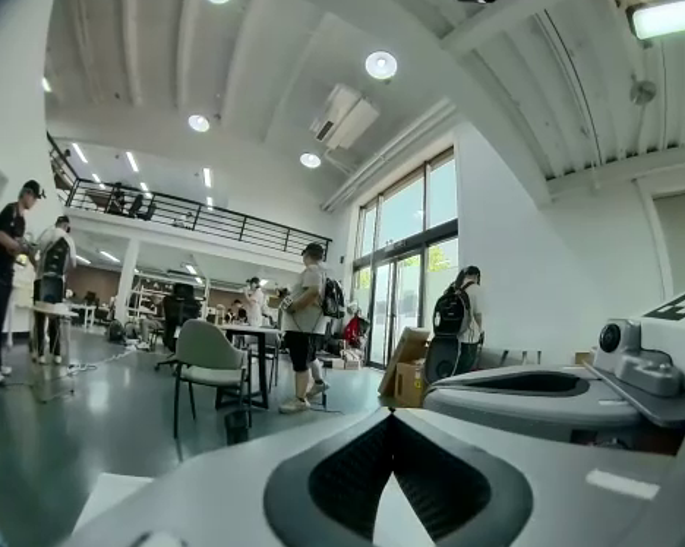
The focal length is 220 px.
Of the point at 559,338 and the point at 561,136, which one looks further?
the point at 559,338

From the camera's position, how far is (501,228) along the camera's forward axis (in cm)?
231.9

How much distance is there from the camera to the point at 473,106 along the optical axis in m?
1.191

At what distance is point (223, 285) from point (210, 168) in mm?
3669

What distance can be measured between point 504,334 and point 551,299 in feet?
2.181

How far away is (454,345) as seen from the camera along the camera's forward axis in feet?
5.455

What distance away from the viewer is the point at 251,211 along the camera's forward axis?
243.20 inches

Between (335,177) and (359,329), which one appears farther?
(335,177)

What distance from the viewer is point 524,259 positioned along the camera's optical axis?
6.492ft

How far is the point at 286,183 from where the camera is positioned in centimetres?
663.6

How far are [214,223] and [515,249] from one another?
6.575 metres

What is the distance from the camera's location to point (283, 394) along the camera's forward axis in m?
2.383

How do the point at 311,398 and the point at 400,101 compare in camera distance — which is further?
the point at 400,101

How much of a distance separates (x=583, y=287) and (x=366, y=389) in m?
2.883

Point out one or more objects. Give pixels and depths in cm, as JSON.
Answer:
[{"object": "chair", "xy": [205, 361], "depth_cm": 119.6}]

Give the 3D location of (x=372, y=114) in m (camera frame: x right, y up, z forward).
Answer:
(0.491, 3.336, 4.148)

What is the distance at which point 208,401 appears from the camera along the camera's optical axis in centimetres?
182.9

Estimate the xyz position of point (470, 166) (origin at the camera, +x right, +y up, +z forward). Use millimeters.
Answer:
(1915, 1758, 2946)
